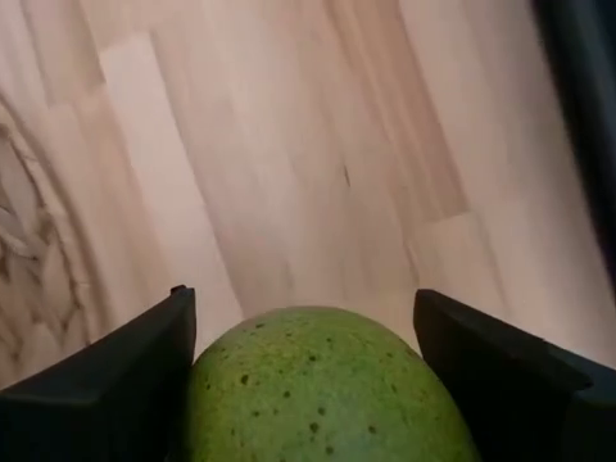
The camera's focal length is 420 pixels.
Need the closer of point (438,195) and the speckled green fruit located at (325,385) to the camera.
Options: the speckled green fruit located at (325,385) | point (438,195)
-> the speckled green fruit located at (325,385)
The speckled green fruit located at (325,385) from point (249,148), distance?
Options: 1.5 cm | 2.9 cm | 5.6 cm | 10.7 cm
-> 10.7 cm
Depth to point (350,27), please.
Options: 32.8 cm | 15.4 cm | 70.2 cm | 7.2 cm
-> 15.4 cm
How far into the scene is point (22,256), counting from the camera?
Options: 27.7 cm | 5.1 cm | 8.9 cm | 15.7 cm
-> 15.7 cm
